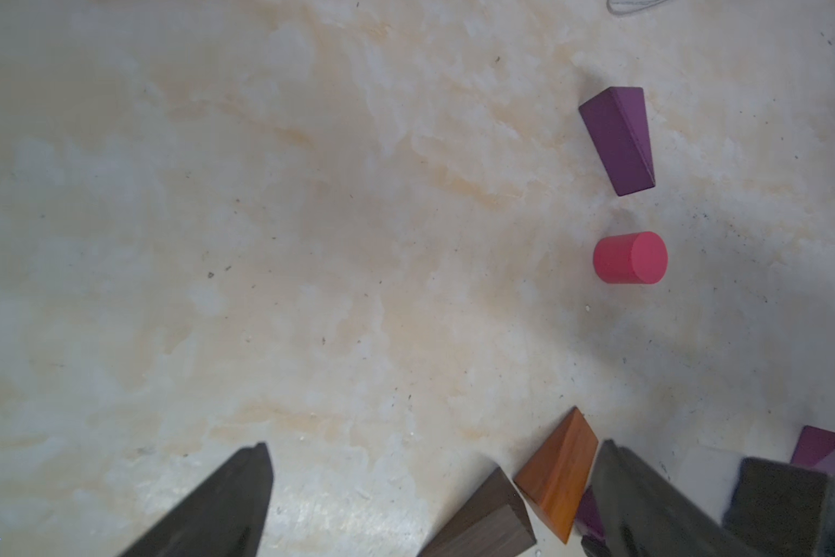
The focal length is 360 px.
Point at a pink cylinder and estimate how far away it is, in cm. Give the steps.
Pixel: (630, 256)
Endpoints: (630, 234), (630, 283)
Apparent size = 283 - 234 = 49 px
True size ≈ 2.8 cm
Distance from the camera = focal length * true size / apparent size = 360 * 2.8 / 49 = 20.6 cm
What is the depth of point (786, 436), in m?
0.29
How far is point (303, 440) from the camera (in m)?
0.18
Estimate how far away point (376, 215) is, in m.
0.20
